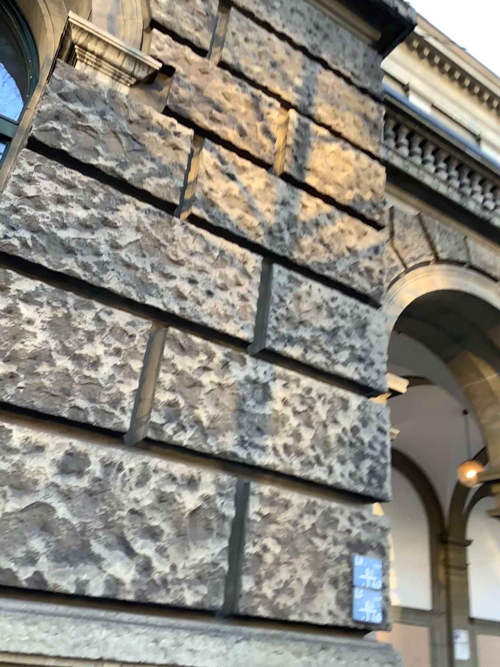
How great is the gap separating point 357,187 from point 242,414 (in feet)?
5.28

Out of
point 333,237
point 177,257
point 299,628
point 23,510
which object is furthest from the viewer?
point 333,237

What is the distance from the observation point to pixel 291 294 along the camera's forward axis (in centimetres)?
260

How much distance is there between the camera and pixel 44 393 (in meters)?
1.81

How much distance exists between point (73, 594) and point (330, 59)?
329 cm

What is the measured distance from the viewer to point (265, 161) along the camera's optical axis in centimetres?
282

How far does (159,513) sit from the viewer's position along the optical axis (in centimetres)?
186

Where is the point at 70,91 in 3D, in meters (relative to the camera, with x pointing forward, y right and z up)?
(2.29, -0.74, 0.97)

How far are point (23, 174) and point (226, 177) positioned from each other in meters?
0.95

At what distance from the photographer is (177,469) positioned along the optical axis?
77.4 inches

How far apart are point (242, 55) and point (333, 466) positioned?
7.37 ft

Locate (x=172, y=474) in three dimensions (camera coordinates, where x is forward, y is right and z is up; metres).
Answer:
(1.94, -0.27, -0.52)

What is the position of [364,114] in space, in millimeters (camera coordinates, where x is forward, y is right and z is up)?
(3473, 725, 1329)

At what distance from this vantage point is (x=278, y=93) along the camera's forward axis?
10.1 feet

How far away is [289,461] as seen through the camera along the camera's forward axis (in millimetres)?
2234

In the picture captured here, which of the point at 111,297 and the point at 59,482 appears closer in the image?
the point at 59,482

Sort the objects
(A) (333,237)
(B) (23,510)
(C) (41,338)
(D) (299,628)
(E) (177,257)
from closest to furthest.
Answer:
(B) (23,510) < (C) (41,338) < (D) (299,628) < (E) (177,257) < (A) (333,237)

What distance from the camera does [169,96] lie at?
262 cm

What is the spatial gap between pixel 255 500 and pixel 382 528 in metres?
0.64

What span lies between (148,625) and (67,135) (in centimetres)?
180

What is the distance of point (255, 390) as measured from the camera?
2.28 meters

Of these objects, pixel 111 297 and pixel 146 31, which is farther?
pixel 146 31

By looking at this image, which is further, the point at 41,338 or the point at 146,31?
the point at 146,31
